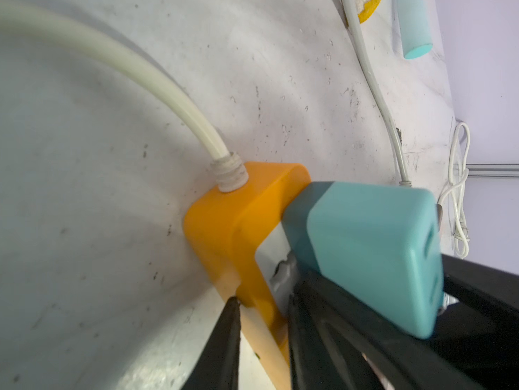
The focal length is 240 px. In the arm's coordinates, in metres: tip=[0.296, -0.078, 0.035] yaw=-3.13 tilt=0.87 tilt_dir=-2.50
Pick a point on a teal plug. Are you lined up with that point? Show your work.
Teal plug: at (361, 231)
Where the gripper would land if lowered vertically: (264, 313)
Error right in the picture: about 0.002 m
Error up in the picture: about 0.036 m
Picture right, in the arm's axes = (cos(yaw), sin(yaw)) = (cos(-3.13), sin(-3.13)) = (-1.000, -0.012)
Picture up, in the arm's axes = (-sin(yaw), cos(yaw)) = (0.012, -1.000)
Move = error right * picture right + error up * picture up = 0.002 * (-1.000, -0.012) + 0.036 * (0.012, -1.000) = (-0.002, -0.036) m
New position = tip + move = (0.296, -0.078) + (-0.002, -0.036) = (0.294, -0.114) m
Distance to move = sqrt((-0.002)^2 + (-0.036)^2) = 0.036 m
Lined up (within 0.02 m)? 0.036 >= 0.02, so no
